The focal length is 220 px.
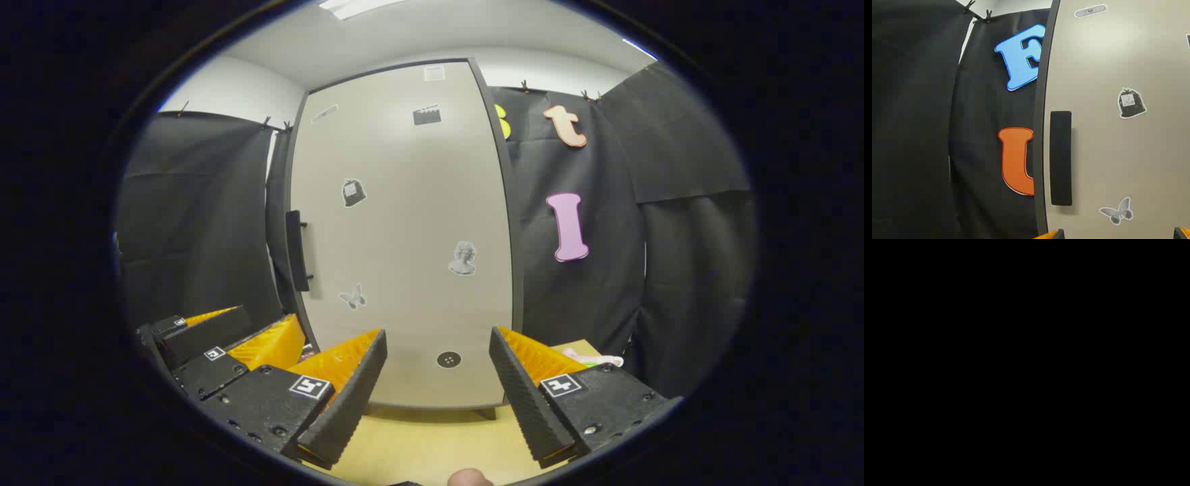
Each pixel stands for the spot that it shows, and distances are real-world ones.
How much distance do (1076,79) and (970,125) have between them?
711 mm

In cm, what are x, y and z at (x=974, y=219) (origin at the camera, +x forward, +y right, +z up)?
(90.9, -31.0, -49.1)

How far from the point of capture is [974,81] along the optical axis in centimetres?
98.7

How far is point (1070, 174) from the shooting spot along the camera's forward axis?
0.28 m

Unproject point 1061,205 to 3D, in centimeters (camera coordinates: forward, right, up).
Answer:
(30.1, 3.8, -14.4)

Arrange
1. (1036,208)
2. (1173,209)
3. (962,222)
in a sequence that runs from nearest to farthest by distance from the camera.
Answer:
1. (1173,209)
2. (1036,208)
3. (962,222)

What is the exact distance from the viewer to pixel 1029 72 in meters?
0.95

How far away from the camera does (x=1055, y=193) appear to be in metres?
0.28

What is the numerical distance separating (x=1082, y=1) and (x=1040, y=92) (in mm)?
217

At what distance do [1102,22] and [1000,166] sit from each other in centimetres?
74.5

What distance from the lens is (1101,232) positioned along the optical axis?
27.1 cm

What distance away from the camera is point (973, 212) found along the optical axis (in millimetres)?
914

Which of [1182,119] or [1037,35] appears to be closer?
[1182,119]

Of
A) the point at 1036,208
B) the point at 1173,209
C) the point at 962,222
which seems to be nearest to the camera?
the point at 1173,209

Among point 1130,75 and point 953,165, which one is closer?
point 1130,75

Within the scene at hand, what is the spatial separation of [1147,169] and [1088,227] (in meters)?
0.13

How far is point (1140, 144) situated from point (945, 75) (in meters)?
0.86

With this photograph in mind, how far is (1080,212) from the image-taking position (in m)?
0.29

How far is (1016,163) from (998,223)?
1.049ft

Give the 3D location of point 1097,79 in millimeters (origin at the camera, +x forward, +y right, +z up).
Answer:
(314, 96, 69)

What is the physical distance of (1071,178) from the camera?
0.923 ft

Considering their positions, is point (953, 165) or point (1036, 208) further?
point (953, 165)

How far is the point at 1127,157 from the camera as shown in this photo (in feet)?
0.90
